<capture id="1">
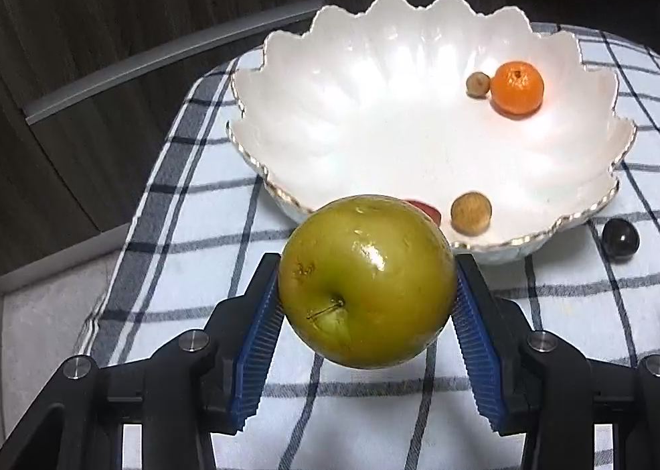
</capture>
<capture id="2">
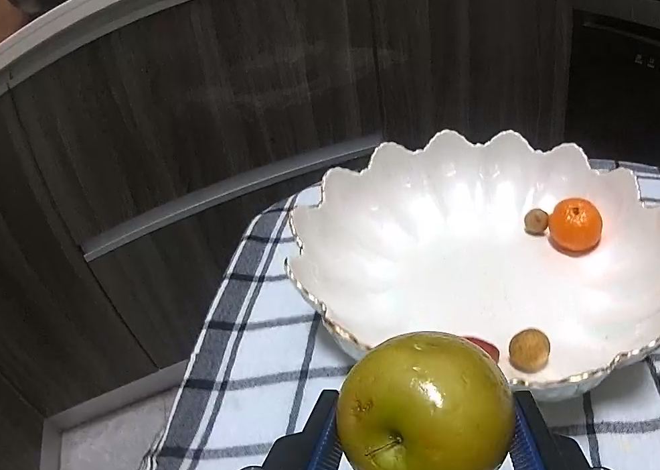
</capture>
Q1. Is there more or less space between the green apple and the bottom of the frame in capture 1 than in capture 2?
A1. More.

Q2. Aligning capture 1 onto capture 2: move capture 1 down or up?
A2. Down.

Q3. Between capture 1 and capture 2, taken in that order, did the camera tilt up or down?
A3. Up.

